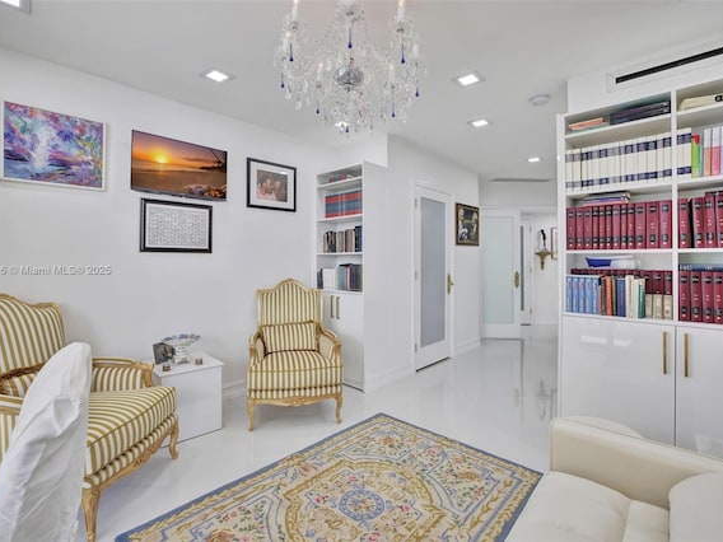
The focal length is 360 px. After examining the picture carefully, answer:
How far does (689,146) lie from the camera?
7.13ft

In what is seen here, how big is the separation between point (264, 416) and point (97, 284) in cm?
166

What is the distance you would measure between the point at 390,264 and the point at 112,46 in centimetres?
287

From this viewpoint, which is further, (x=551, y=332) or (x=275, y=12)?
(x=551, y=332)

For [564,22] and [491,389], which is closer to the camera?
[564,22]

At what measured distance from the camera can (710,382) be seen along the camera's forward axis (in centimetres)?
203

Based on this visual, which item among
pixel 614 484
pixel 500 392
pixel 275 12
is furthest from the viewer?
pixel 500 392

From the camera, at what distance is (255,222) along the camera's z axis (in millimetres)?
3633

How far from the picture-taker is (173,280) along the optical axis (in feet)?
10.1

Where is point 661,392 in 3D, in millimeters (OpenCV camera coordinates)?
(1762, 715, 2177)

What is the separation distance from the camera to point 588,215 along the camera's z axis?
251 centimetres

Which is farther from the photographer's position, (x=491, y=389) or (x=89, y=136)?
(x=491, y=389)

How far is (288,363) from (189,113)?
2.34 metres

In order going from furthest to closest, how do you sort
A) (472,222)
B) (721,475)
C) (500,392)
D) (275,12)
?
(472,222) > (500,392) > (275,12) > (721,475)

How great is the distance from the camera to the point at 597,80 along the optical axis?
8.42 feet

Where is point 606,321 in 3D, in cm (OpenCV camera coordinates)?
(157, 32, 237)

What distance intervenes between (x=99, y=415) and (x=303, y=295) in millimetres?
1954

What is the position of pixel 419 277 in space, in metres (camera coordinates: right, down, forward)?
(0.69, 0.08, 4.39)

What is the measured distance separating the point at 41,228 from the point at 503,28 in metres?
3.24

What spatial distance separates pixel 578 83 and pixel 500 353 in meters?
3.70

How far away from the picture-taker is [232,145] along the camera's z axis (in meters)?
3.45

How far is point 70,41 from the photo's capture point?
225cm

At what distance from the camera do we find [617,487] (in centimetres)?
143
